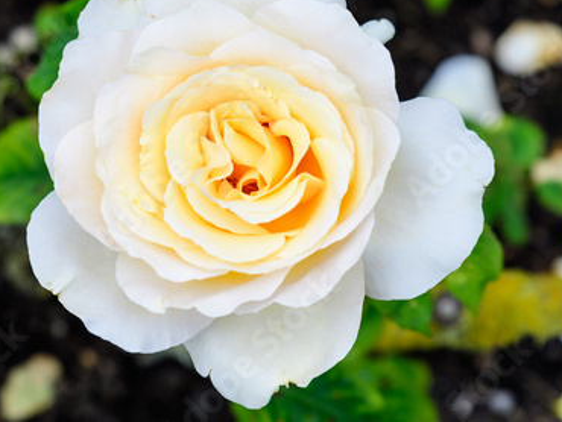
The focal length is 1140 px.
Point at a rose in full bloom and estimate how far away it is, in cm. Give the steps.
Position in the image: (246, 172)
Opposite edges: (59, 72), (438, 281)
Span in pixels = sqrt((438 - 59)^2 + (281 - 72)^2) = 433 px
True span: about 9.2 cm
Depth = focal length * true span / span in pixels = 1140 * 9.2 / 433 = 24.2 cm
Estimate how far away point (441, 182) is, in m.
0.24
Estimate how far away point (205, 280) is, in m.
0.25
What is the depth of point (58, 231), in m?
0.25
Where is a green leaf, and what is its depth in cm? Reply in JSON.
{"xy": [53, 40], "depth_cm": 30.5}
